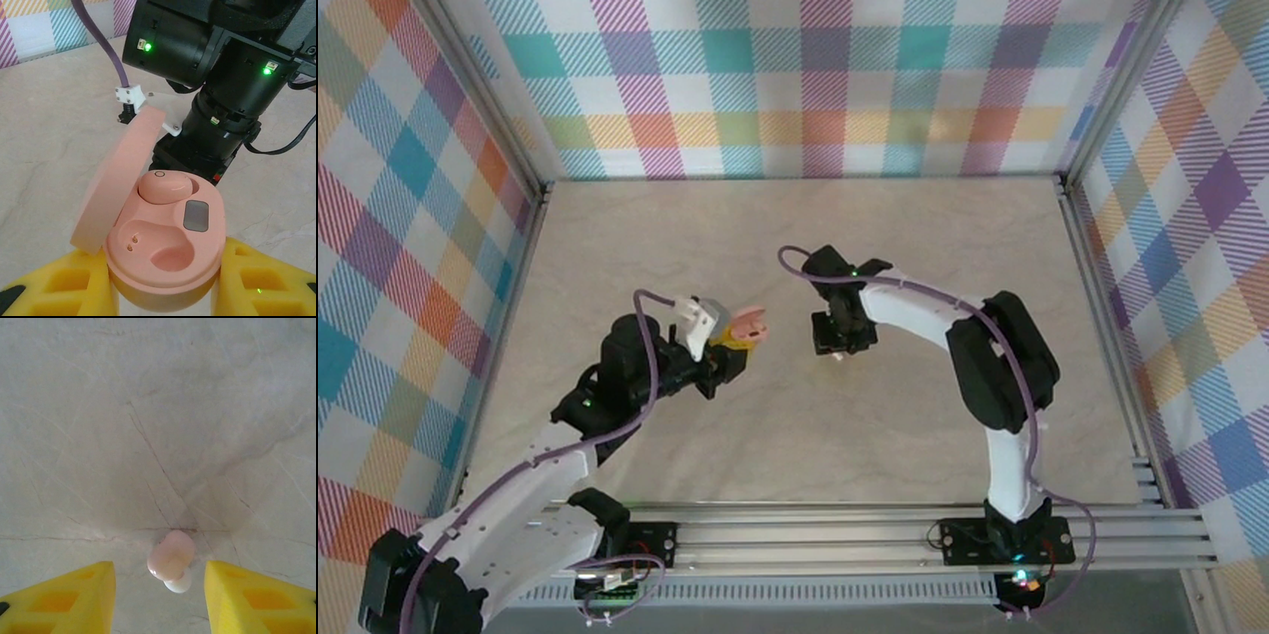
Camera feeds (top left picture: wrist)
The spot at pixel column 72, row 149 vs the salmon-pink charging case near column 209, row 253: how much deeper into the scene is the first? 31.3 centimeters
Work out which of the spot at pixel column 152, row 273 and the spot at pixel column 16, row 278 is closer to the camera. the spot at pixel column 152, row 273
Camera-wise, the spot at pixel column 254, row 191 or the spot at pixel column 88, row 121, which is closer? the spot at pixel column 254, row 191
what depth is the spot at pixel column 115, row 101 at 48.2 centimeters
From the camera, how far is the spot at pixel column 271, row 167? 41.2 centimeters
